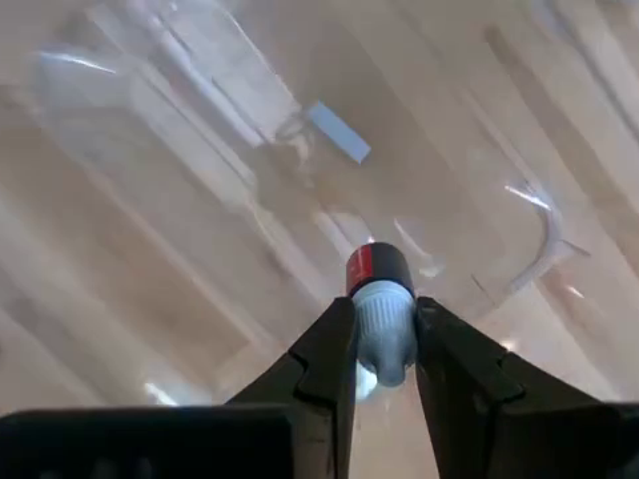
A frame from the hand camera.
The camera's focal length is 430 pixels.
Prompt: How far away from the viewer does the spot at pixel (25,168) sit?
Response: 21.1 centimetres, roughly.

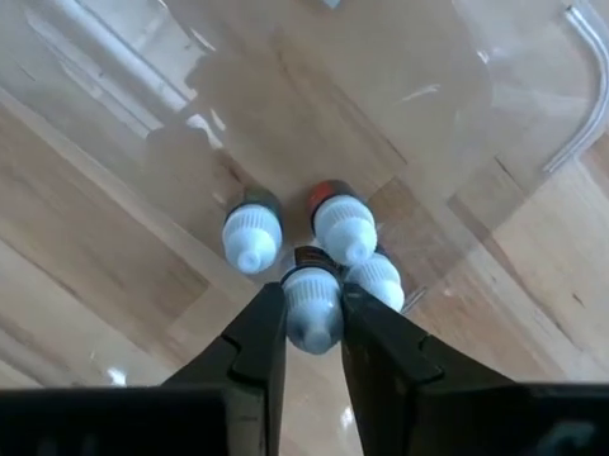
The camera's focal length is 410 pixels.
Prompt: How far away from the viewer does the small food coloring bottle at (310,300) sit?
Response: 9.6 centimetres, roughly.

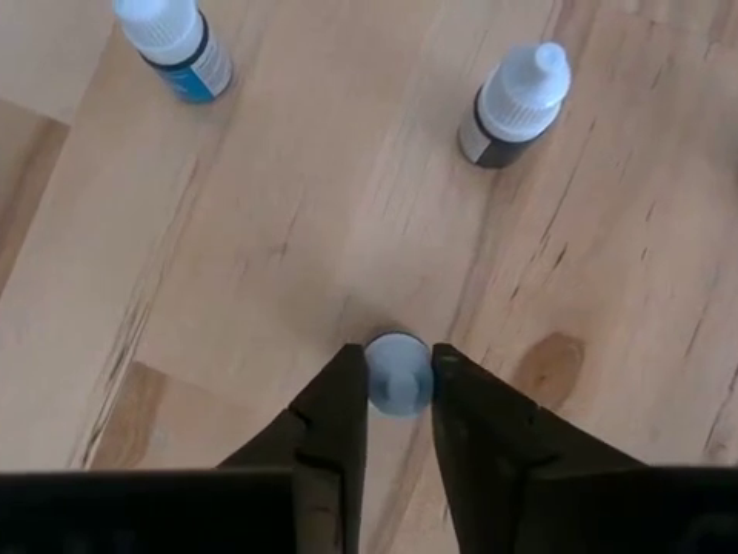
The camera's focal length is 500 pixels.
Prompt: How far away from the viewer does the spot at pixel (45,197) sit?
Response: 14.3 centimetres, roughly.

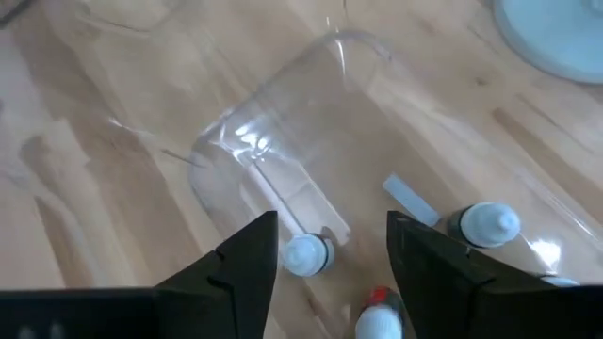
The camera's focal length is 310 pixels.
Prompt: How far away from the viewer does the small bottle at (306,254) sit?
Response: 12.2 centimetres, roughly.

